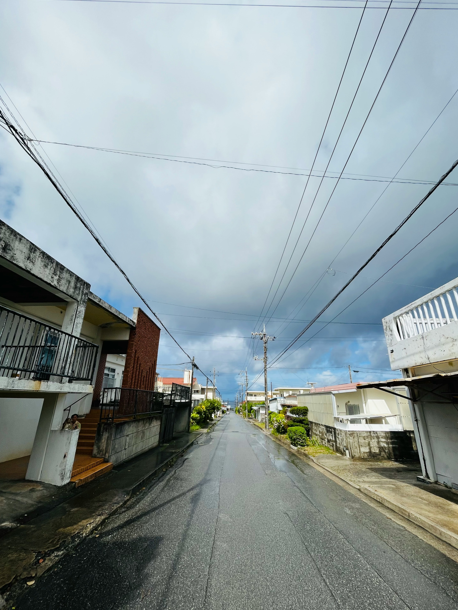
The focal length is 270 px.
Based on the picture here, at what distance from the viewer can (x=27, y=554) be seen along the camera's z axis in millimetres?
3789

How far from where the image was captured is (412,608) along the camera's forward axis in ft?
9.59

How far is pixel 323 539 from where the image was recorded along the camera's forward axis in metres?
4.43

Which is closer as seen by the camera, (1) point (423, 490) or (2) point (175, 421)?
(1) point (423, 490)

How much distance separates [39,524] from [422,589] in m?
5.83

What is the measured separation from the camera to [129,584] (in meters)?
3.22

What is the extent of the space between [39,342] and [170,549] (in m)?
6.54

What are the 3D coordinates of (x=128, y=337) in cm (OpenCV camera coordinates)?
(-495, 164, 1336)

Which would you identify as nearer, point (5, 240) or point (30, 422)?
point (5, 240)

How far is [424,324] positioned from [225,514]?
7.26m

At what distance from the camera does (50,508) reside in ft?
17.5

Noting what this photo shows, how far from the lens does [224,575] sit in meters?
3.41

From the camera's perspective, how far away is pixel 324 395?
16060 millimetres

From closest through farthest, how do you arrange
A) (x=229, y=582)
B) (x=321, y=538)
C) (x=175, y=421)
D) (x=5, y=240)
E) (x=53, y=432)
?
(x=229, y=582) < (x=321, y=538) < (x=5, y=240) < (x=53, y=432) < (x=175, y=421)

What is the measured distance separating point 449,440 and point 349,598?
20.4 feet

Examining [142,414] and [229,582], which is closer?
[229,582]

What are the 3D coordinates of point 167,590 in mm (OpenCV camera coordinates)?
(-712, 3340, 3129)

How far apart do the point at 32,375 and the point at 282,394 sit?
232 ft

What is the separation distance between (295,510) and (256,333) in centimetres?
2820

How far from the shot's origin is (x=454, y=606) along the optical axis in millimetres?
2998

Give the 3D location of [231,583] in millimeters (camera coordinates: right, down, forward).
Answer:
(30, 3431, 3281)

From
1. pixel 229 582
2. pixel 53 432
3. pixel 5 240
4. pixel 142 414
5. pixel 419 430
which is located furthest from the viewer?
pixel 142 414

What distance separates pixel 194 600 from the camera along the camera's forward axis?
2.98m
